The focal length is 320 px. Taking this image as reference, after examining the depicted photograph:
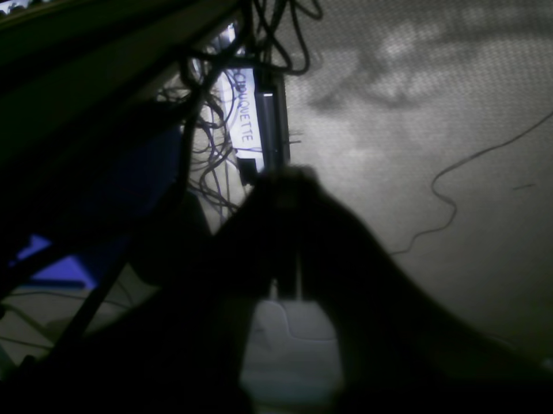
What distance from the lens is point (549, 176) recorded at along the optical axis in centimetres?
61.2

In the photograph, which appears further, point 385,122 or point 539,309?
point 539,309

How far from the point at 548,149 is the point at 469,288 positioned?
0.40 m

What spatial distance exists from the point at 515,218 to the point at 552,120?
0.738ft

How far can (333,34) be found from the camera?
0.52 meters

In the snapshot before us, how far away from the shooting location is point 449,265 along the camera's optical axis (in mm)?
774

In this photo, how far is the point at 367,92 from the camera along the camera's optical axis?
1.856 ft

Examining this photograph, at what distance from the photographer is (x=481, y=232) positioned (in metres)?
0.71

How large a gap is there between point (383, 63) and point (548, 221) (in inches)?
20.69

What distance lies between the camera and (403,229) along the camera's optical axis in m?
0.73

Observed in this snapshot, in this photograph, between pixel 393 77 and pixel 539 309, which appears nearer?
pixel 393 77

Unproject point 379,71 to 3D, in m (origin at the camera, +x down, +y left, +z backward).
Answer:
(-0.239, -0.181, -0.545)

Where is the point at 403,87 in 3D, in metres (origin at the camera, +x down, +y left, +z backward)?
(-0.215, -0.228, -0.554)

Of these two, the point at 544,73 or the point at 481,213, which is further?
the point at 481,213

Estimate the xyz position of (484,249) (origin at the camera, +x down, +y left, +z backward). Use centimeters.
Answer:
(10.3, -50.2, -73.4)

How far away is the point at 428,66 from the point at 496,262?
523 mm

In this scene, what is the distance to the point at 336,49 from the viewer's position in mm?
533

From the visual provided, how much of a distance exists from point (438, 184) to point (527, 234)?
0.882 feet

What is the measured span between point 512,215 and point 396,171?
11.47 inches

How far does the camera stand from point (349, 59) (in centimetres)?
53.9

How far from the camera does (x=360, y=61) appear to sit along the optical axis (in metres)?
0.54
